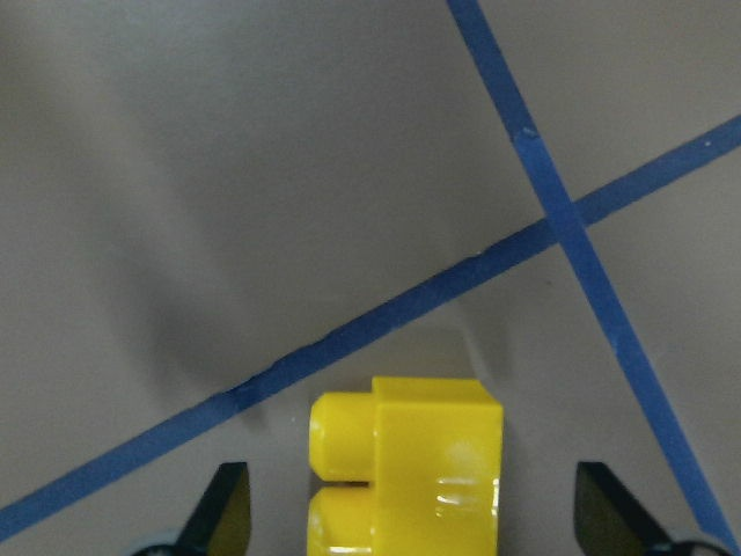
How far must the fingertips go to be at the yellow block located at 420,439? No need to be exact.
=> 1cm.
